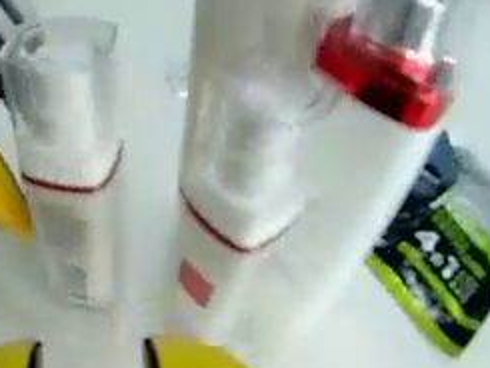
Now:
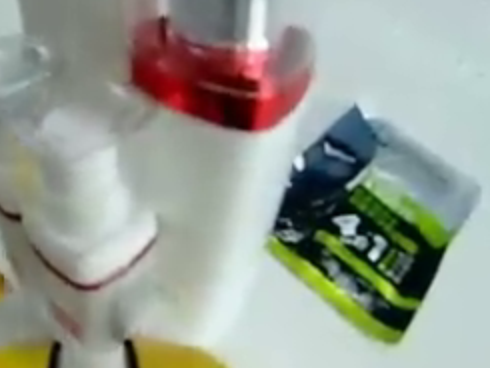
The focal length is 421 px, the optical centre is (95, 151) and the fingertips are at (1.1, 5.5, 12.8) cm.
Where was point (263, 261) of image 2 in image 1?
[360, 258]
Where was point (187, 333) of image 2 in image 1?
[293, 313]
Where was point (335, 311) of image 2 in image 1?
[408, 317]
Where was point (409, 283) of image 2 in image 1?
[473, 304]
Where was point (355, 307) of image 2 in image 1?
[426, 317]
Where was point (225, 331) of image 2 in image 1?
[318, 318]
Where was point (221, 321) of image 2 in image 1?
[320, 307]
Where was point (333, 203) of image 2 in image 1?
[418, 218]
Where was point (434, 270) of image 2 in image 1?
out of view
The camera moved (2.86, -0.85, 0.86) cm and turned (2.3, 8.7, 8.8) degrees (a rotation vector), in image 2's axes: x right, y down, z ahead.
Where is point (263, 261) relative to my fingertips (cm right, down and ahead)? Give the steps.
In image 1: (360, 258)
Lens distortion: too large to triangulate
Depth ≈ 18.8 cm
Right of the camera ≈ 8.1 cm
Down from the camera ≈ 5.3 cm
From the fingertips = (right, down, depth) - fingertips = (8.1, 5.3, 18.8) - (1.1, 5.5, 12.8) = (7.0, -0.2, 6.0) cm
Between the fingers? no
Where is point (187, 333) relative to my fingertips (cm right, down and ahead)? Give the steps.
In image 1: (293, 313)
Lens distortion: too large to triangulate
Depth ≈ 13.4 cm
Right of the camera ≈ 3.2 cm
Down from the camera ≈ 6.3 cm
From the fingertips = (right, down, depth) - fingertips = (3.2, 6.3, 13.4) - (1.1, 5.5, 12.8) = (2.1, 0.8, 0.6) cm
Between the fingers? maybe
